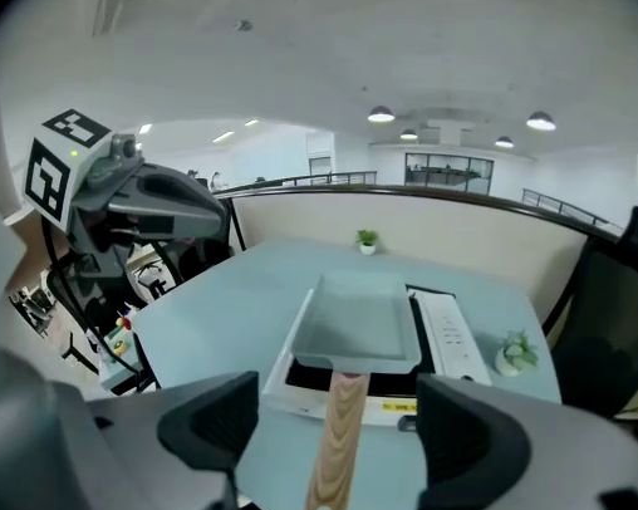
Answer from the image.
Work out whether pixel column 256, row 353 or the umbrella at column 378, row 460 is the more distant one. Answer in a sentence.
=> I'd need a view that shows the umbrella, and this one doesn't.
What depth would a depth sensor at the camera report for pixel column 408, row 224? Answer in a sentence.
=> Pixel column 408, row 224 lies at roughly 26.7 inches from the camera.
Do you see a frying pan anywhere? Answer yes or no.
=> Yes
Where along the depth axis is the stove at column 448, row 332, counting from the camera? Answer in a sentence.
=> The stove at column 448, row 332 appears at a camera distance of 10.6 inches.
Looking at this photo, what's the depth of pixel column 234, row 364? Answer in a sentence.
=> In this image, the depth of pixel column 234, row 364 is roughly 13.8 inches.
